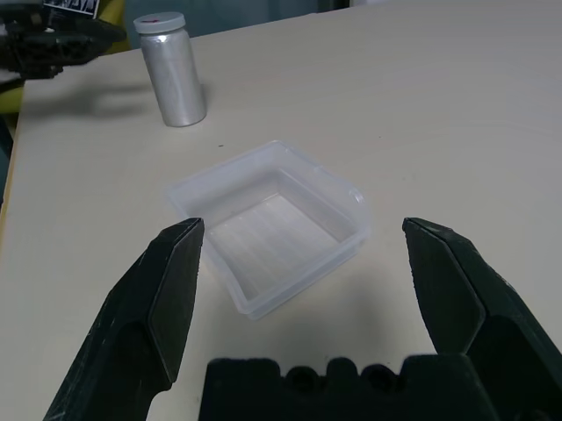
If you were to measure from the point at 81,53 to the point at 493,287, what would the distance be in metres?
0.386

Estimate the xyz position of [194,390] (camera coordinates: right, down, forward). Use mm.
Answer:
(-41, 91, 174)

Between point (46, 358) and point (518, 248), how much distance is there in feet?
0.941

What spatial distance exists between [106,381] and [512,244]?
0.243m

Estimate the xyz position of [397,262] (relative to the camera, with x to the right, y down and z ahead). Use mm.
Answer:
(78, 34, 222)

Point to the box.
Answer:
(273, 238)

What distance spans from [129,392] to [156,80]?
0.349m

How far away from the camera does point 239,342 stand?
0.624ft

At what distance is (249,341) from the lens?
0.624 feet

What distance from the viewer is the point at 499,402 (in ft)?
0.240

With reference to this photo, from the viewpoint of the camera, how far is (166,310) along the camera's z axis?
0.084m

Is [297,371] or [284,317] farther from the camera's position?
[284,317]

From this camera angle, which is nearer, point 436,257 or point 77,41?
point 436,257

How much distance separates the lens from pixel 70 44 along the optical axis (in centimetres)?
32.5

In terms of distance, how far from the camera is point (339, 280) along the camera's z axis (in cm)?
21.5

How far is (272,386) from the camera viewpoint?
0.189 ft

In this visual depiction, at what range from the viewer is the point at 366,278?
0.703ft

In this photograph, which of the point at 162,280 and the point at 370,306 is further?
the point at 370,306
